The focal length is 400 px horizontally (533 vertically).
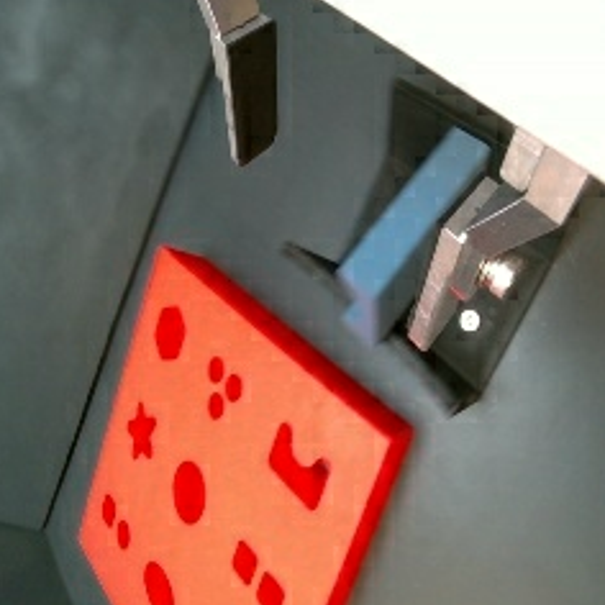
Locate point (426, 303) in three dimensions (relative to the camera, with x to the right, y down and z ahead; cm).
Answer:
(3.8, 0.0, 12.3)

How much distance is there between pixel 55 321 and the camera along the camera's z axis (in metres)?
0.43

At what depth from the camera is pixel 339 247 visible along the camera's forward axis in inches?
12.11

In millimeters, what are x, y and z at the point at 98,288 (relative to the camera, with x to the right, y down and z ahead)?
(-219, -11, 430)

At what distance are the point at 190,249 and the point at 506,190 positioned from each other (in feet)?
1.10

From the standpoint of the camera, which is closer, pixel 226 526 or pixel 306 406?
pixel 306 406

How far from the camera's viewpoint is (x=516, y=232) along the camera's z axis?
0.325 ft

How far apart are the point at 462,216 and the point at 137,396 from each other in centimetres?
31.1

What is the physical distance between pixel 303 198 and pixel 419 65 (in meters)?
0.11

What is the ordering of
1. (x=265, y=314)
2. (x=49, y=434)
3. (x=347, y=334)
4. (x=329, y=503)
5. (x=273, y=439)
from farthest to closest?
(x=49, y=434) > (x=265, y=314) > (x=347, y=334) > (x=273, y=439) > (x=329, y=503)

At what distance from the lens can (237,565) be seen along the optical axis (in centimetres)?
28.1

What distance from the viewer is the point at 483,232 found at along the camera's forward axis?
10.3 centimetres

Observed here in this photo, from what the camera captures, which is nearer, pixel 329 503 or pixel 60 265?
pixel 329 503

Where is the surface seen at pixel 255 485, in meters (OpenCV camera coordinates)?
(-0.032, 0.094, 0.273)

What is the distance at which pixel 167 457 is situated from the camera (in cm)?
32.0

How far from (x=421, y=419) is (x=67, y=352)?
15.02 inches

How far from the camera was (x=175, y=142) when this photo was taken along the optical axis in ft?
1.32

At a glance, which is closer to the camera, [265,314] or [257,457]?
[257,457]

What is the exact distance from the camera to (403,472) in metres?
0.27

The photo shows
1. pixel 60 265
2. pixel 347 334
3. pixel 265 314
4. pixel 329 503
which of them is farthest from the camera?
pixel 60 265

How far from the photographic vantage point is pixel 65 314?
1.409ft

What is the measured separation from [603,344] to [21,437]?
550 millimetres

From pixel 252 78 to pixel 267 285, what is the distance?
21.1 centimetres
